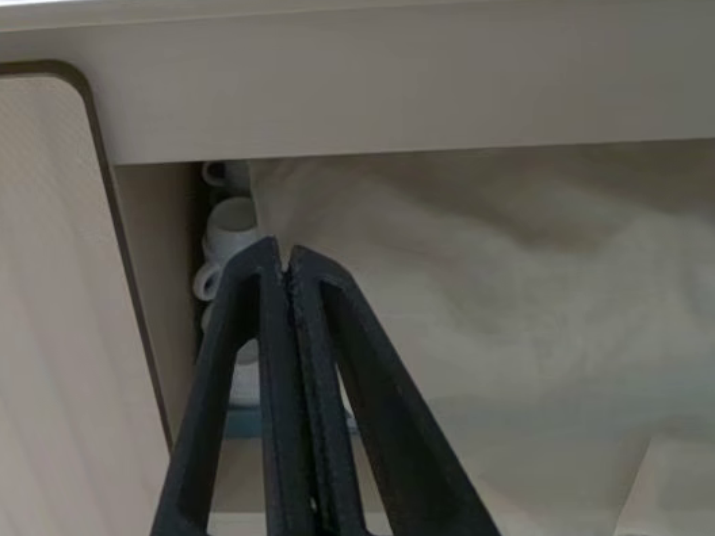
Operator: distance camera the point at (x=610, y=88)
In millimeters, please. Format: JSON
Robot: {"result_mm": 492}
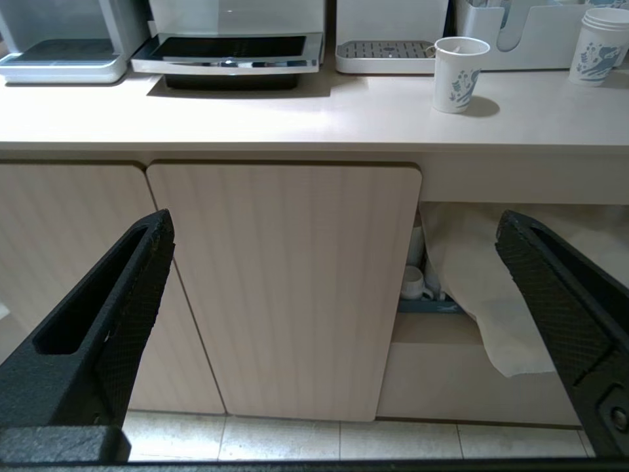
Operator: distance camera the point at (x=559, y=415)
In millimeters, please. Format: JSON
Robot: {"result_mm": 1125}
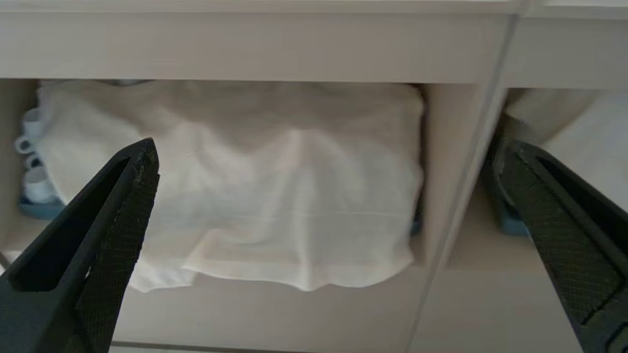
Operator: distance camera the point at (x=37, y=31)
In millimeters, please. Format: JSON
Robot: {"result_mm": 513}
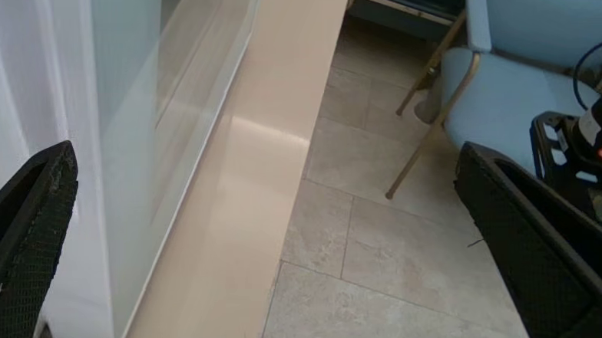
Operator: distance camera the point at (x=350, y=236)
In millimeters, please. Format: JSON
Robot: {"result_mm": 1618}
